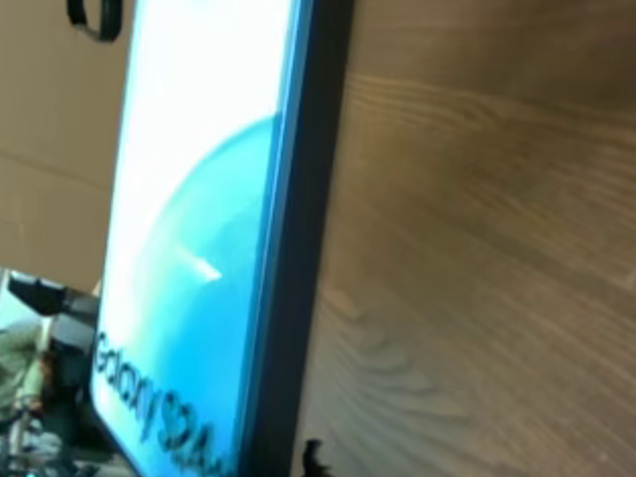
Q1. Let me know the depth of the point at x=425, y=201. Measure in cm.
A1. 44.7

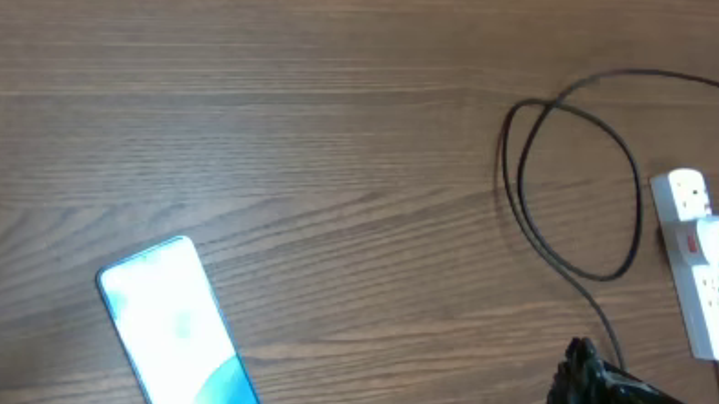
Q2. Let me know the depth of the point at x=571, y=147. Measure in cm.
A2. 68.1

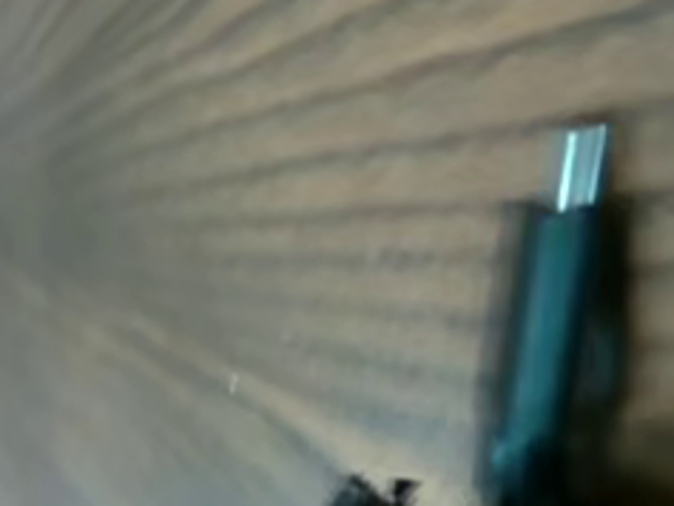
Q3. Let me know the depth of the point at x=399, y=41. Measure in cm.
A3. 10.2

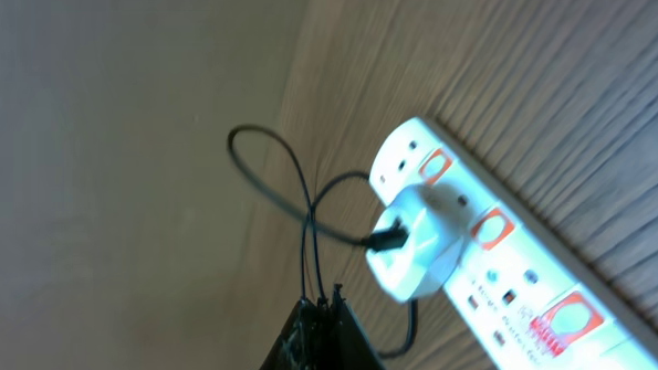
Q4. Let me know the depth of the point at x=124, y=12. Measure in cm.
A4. 37.4

